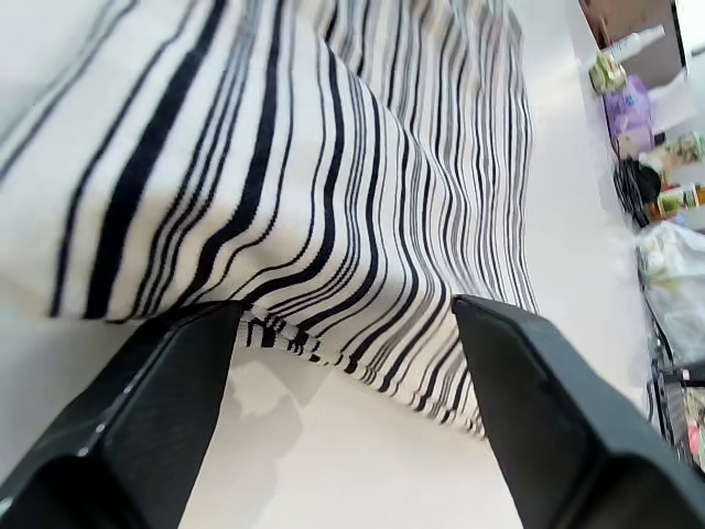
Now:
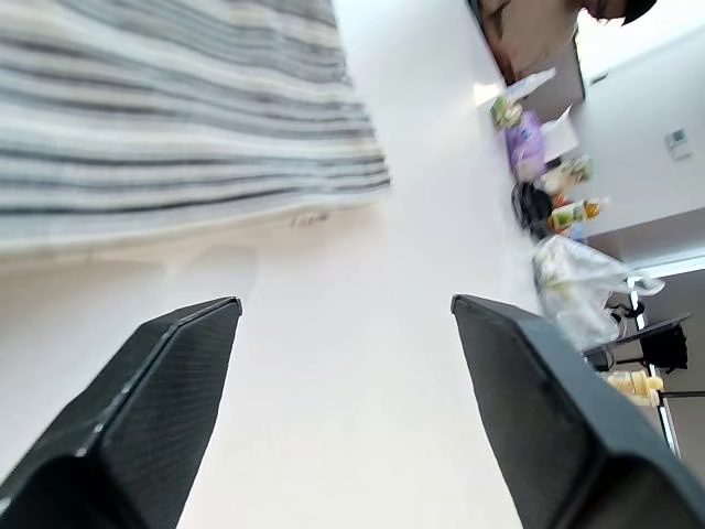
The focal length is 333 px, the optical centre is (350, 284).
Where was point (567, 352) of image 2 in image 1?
on the gripper
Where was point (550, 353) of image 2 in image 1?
on the gripper
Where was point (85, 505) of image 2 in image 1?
on the gripper
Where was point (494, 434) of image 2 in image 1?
on the gripper
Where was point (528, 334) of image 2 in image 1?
on the gripper
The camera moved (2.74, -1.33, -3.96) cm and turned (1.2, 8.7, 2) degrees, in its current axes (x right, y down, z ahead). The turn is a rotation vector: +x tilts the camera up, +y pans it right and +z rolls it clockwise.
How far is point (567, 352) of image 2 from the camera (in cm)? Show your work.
In image 1: it moves with the camera, so can't triangulate
Depth by eye ≈ 6.2 cm
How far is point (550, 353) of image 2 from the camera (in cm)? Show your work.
In image 1: it moves with the camera, so can't triangulate
Depth by eye ≈ 6.2 cm
